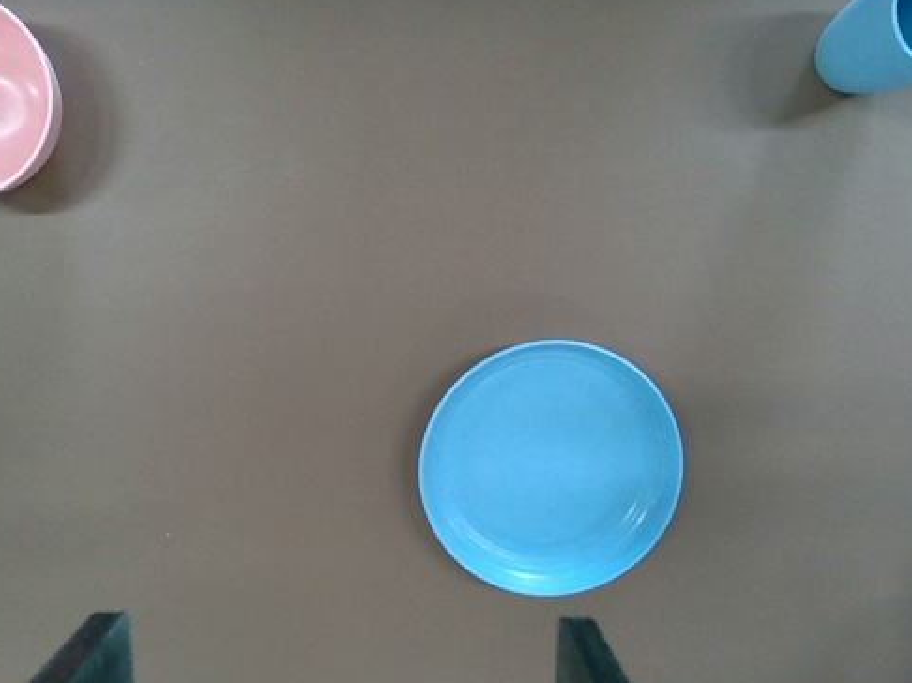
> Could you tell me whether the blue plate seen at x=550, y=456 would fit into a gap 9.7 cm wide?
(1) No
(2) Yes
1
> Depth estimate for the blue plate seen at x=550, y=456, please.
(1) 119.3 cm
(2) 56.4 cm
2
